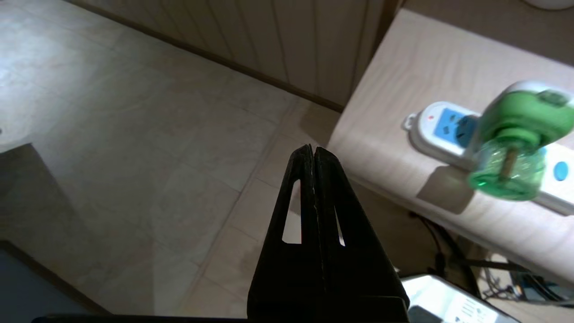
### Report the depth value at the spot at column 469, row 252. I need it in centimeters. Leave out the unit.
94.2

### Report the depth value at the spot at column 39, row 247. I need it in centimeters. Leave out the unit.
124.3

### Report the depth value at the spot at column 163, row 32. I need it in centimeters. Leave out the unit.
122.9

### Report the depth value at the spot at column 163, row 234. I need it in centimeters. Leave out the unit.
116.8

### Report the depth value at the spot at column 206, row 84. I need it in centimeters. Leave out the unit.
126.0

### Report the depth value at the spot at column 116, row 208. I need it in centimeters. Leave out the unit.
122.5

